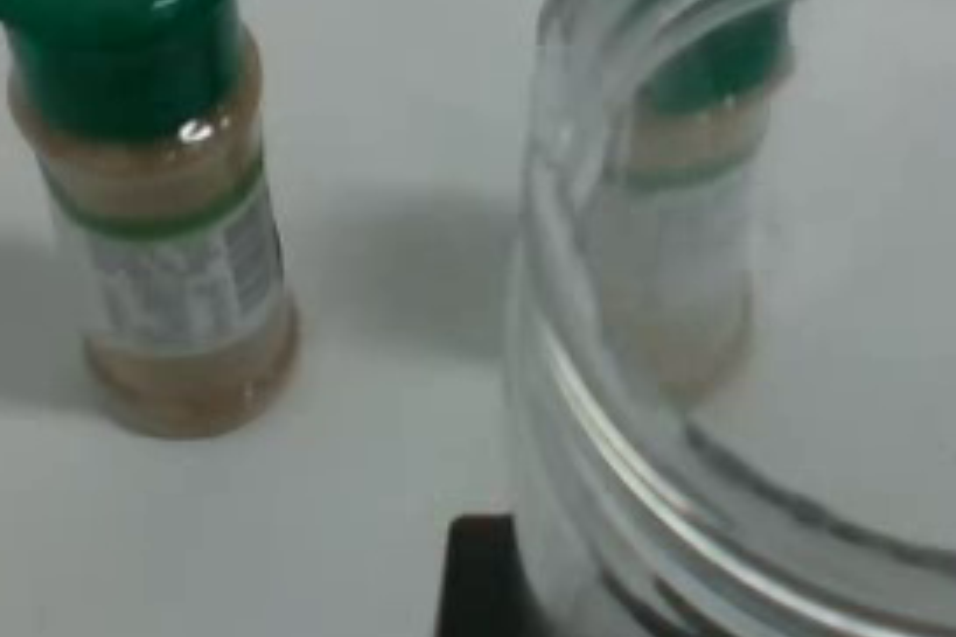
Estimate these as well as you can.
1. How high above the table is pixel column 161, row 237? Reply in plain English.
Its height is 5.5 centimeters.
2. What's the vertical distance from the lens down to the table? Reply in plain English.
It's 31.2 centimeters up.
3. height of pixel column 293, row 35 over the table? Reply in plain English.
Its height is 0.0 centimeters.
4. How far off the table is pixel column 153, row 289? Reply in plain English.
Its height is 4.2 centimeters.
